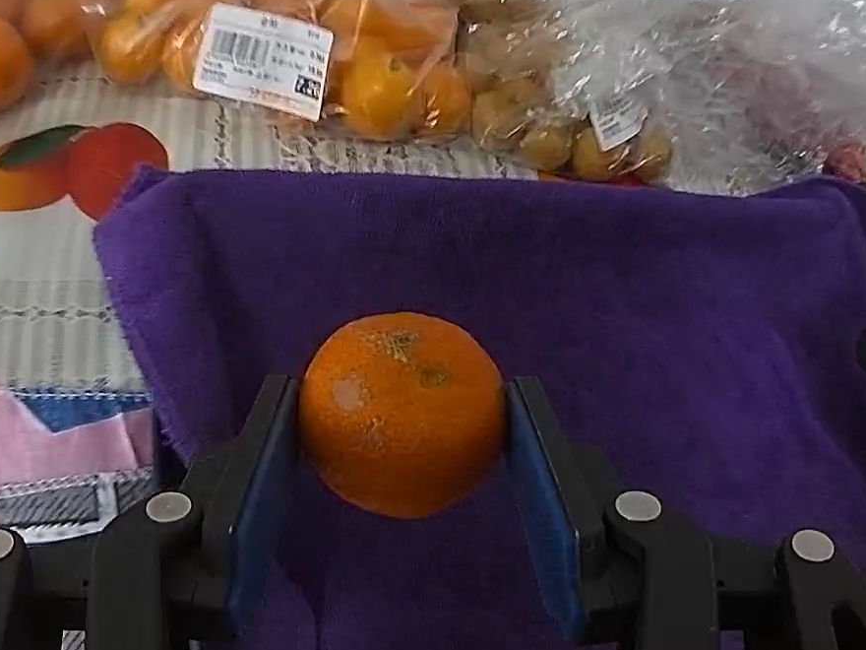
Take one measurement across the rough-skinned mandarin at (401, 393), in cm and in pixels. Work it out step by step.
Actual span ~ 4.0 cm
Edges: (401, 311), (401, 518)
Span in pixels = 518 - 311 = 207 px
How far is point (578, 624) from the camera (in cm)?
6.1
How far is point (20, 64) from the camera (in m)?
0.21
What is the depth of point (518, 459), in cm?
10.0
